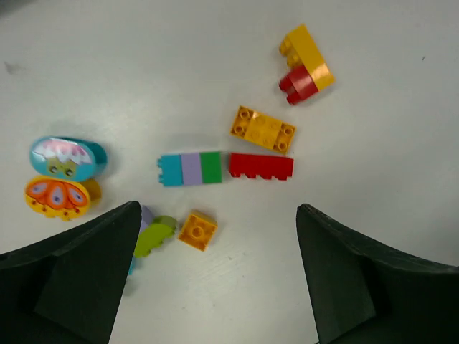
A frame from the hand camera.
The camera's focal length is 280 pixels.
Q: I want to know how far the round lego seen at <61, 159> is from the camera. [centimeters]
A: Approx. 26.5 cm
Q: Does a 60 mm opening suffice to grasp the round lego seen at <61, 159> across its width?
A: Yep
